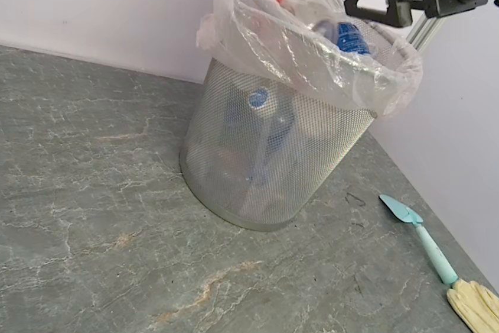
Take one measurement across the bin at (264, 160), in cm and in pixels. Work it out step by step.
Physical size ≈ 21.0 cm
Opposite edges: (187, 129), (328, 177)
Size in the image = √((328 − 187)² + (177 − 129)²) = 149 px
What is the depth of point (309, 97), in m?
0.434
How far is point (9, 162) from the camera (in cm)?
48.4
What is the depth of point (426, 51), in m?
1.019
